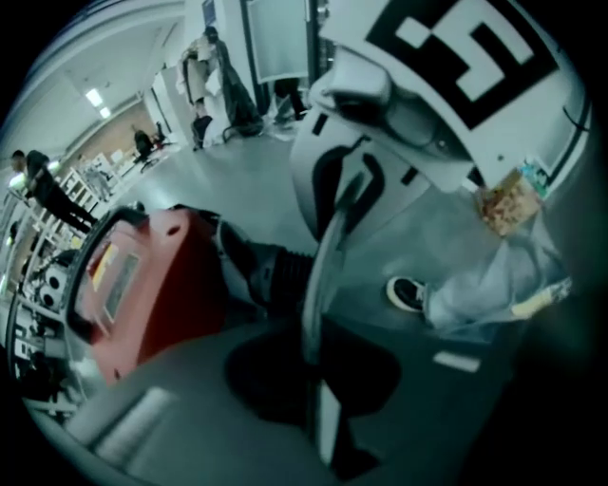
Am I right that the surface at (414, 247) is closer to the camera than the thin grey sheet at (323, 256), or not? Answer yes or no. no
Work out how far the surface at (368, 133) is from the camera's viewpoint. The depth is 7.5 cm.
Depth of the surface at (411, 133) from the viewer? That's 5.9 cm.
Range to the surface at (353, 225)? Somewhere near 11.5 cm.
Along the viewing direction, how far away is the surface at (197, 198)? Around 76.6 cm.
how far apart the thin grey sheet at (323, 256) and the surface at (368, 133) Close to 8.6 cm.
